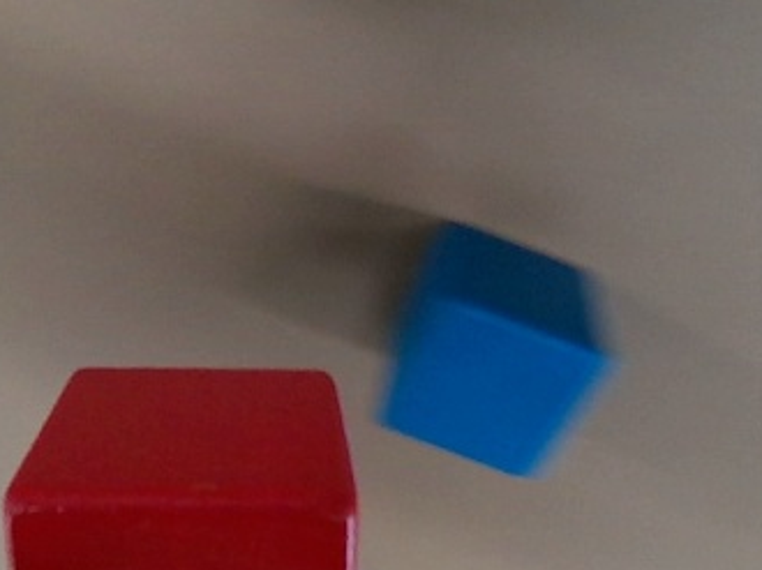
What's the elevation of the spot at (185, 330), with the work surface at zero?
0.0 cm.
